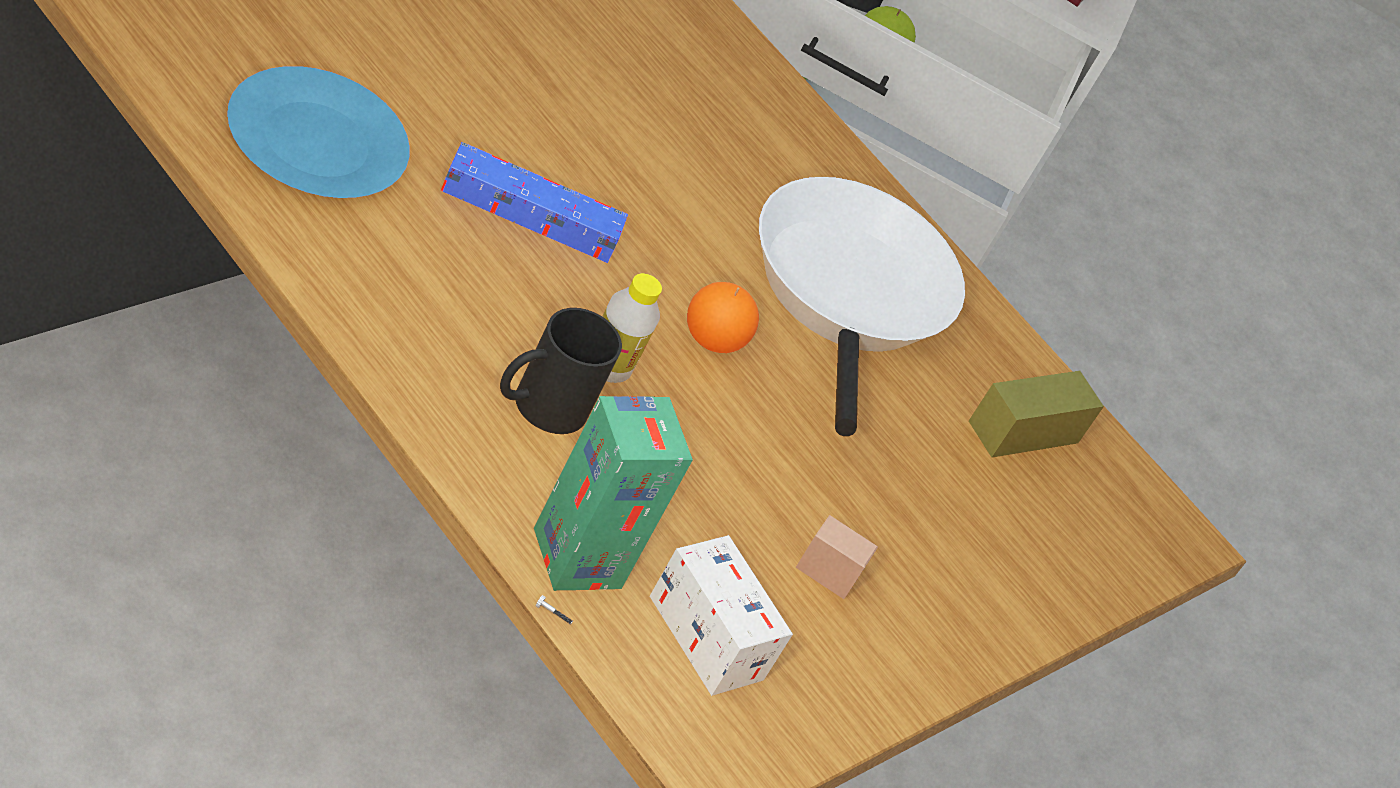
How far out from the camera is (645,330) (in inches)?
104.48

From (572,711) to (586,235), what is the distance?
96.5cm

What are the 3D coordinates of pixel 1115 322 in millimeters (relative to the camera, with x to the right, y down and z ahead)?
(697, -120, 4535)

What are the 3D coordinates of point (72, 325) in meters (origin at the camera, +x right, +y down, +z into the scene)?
(-0.858, -0.094, 3.701)

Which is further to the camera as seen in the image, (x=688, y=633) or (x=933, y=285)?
(x=933, y=285)

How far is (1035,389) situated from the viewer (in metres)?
2.834

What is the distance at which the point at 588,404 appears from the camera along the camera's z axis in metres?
2.611

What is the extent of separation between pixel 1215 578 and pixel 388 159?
3.172 feet

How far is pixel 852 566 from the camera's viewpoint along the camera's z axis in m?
2.589

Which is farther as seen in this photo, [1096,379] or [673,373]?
[1096,379]

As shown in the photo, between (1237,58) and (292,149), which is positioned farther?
(1237,58)

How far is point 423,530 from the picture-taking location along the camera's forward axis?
3.683 metres

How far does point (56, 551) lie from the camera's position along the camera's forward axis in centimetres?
343.9

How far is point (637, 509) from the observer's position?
2.430 meters

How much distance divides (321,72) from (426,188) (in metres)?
0.173

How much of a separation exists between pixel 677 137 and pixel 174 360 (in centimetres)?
103.6

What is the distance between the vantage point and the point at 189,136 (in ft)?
8.924
